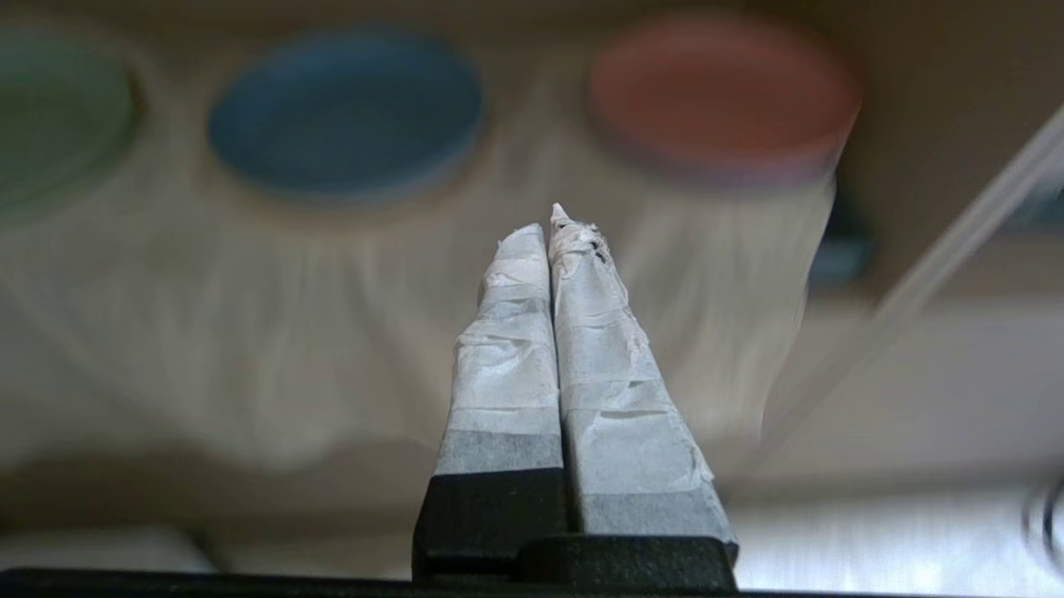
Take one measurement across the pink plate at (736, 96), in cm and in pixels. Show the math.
Physical span ≈ 18.9 cm
Edges: (591, 77), (857, 112)
Apparent span = √((857 − 591)² + (112 − 77)²) = 268 px
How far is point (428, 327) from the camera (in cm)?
38.1
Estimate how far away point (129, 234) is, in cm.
36.9
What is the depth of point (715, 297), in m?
0.411
